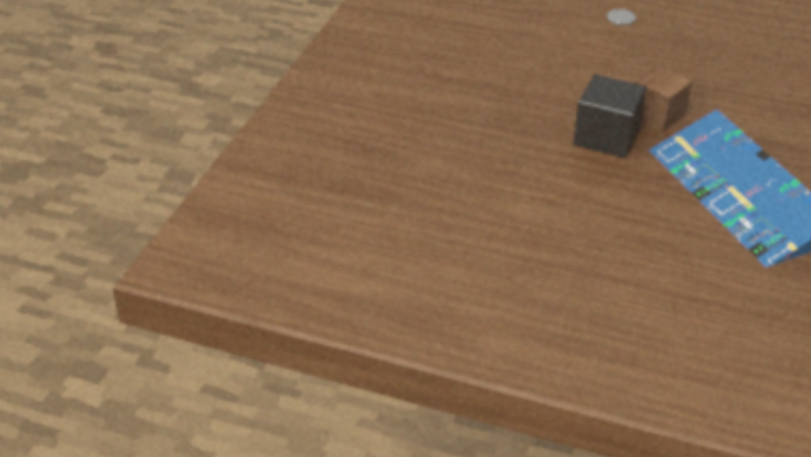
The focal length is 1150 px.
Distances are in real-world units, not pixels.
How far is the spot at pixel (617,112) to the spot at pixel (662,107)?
~0.048 metres

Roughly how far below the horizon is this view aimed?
~41 deg

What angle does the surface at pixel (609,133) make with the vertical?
~0 deg

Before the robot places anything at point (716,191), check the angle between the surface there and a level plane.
~21 deg

